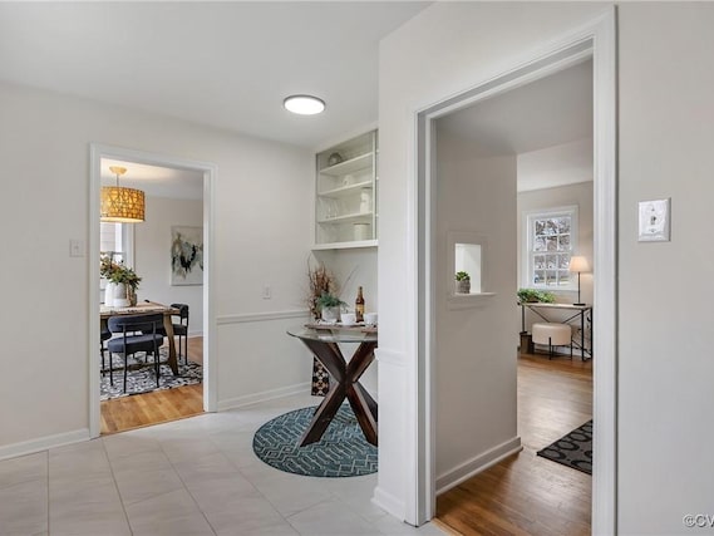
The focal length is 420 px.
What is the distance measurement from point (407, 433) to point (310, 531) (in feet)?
2.04

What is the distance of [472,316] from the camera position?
97.1 inches

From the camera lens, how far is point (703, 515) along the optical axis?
1.11 meters

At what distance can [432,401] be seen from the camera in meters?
2.02

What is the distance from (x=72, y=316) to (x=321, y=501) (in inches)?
84.4

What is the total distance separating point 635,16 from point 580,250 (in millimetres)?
5314

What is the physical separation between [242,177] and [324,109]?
1.05 m

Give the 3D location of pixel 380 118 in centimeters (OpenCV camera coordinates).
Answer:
(13, -79, 222)

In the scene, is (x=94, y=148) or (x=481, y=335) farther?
(x=94, y=148)

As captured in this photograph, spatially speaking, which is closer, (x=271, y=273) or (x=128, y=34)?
(x=128, y=34)

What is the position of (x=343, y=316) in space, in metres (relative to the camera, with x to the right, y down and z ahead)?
(-0.11, 0.39, 3.33)

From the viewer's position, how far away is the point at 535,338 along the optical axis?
19.2ft

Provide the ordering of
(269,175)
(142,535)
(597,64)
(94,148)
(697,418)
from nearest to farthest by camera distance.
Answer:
(697,418) < (597,64) < (142,535) < (94,148) < (269,175)

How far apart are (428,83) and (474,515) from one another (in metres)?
2.09

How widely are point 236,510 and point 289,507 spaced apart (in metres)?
0.26

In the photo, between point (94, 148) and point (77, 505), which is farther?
point (94, 148)

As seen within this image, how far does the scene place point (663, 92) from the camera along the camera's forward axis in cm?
118

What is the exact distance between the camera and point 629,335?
1252 mm

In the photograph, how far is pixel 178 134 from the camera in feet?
11.2

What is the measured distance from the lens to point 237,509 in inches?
83.2

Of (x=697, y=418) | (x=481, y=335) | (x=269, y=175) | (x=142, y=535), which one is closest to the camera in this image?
(x=697, y=418)

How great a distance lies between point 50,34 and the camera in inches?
85.4

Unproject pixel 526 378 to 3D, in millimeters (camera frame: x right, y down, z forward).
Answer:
(1915, 1248, 4708)
